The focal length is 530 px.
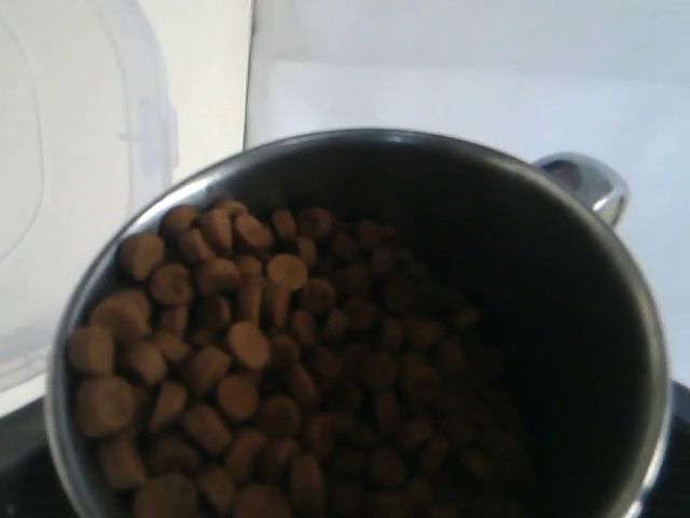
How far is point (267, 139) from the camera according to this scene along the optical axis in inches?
17.56

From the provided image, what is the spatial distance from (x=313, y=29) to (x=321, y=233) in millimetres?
358

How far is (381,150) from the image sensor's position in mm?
101

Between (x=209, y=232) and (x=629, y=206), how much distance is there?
11.86 inches

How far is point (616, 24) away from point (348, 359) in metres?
0.324

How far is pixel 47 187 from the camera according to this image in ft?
0.961

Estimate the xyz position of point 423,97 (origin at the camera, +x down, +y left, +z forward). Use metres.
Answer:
(-0.101, -0.057, 0.384)

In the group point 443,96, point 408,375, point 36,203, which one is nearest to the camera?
point 408,375

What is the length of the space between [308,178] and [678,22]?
0.311 m

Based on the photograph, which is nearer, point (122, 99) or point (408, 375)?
point (408, 375)

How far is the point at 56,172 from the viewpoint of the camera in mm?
297

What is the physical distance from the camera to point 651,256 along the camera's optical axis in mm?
318

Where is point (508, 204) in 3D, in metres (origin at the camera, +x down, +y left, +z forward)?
(-0.006, -0.030, 0.098)

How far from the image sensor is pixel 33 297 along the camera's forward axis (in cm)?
29.4

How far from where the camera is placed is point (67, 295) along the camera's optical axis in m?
0.313

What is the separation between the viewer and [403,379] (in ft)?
0.293

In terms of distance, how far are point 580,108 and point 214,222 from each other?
30.7cm

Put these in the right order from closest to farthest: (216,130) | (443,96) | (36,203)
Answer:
(36,203) → (443,96) → (216,130)

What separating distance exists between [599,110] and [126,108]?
0.966 feet

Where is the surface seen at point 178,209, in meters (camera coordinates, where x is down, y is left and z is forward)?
(-0.005, 0.030, 0.096)

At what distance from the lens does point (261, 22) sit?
44.8cm

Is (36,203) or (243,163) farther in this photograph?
(36,203)

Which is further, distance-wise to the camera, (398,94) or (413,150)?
(398,94)
